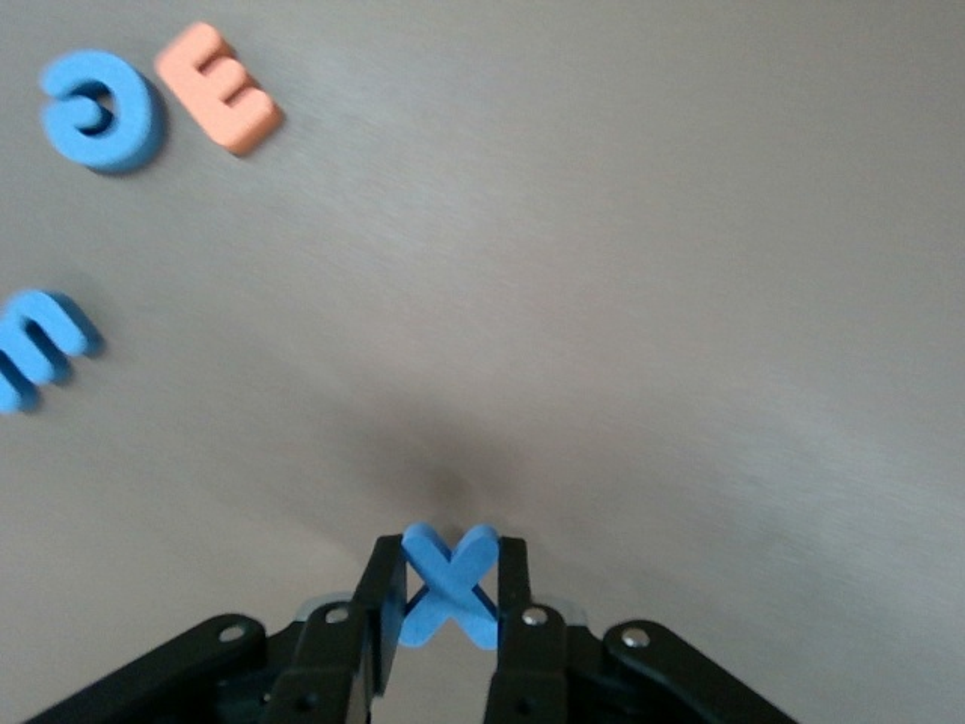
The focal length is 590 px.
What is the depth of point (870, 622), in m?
0.18
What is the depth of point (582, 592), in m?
0.18
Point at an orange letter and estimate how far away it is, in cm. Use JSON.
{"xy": [208, 82], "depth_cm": 16.5}
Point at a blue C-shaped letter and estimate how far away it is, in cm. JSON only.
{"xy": [112, 142], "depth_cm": 16.7}
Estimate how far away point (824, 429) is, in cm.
17.2
